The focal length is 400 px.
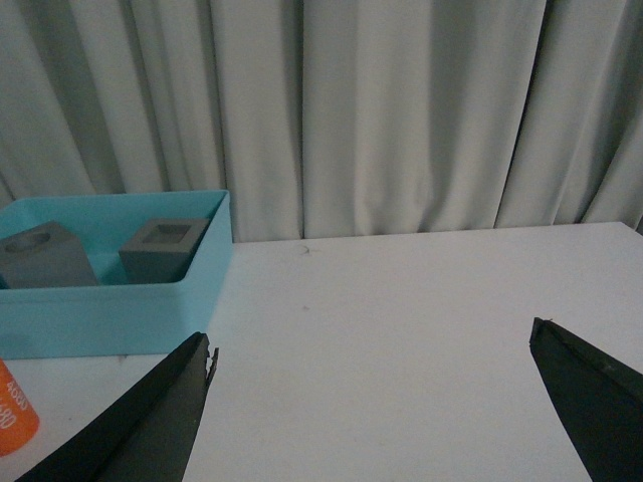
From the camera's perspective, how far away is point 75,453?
0.063 meters

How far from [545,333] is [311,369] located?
14.10 inches

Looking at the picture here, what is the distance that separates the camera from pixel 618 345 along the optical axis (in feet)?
1.454

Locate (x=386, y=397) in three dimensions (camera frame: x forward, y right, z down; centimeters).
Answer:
(39.7, 6.4, 15.1)

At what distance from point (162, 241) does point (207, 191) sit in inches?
4.40

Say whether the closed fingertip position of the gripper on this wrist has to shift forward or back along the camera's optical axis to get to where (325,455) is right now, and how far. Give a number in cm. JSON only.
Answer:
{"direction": "forward", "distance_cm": 24.7}

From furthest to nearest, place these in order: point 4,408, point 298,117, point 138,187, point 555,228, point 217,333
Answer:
point 555,228 > point 138,187 > point 298,117 > point 217,333 > point 4,408

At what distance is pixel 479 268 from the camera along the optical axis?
0.578m

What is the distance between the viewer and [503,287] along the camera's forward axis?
53.8cm

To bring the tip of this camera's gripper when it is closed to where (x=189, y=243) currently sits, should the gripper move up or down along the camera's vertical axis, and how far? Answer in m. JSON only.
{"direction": "up", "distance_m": 0.026}

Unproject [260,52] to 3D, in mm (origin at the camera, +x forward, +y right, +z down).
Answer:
(492, -76, -239)

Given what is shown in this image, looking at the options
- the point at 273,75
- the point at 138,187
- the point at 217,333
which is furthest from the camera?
the point at 138,187

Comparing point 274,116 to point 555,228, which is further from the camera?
point 555,228

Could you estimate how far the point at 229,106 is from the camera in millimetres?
517

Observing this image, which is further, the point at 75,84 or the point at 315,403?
the point at 75,84

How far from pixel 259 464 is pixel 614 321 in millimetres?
437

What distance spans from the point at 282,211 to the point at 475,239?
12.35 inches

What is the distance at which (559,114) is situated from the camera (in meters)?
0.550

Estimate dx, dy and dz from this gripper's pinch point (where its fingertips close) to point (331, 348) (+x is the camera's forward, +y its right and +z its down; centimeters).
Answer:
(35.5, 0.2, 9.5)

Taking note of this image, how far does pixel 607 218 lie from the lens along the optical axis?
67.2 cm

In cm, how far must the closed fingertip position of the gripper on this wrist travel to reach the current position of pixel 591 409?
5.2

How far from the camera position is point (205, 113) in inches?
20.92

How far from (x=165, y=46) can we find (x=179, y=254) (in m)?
0.253

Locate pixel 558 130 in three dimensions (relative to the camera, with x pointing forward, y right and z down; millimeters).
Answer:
(563, 335, -165)

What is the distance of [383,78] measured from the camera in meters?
0.520

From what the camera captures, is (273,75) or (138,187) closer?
(273,75)

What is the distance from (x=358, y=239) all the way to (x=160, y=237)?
30.3 centimetres
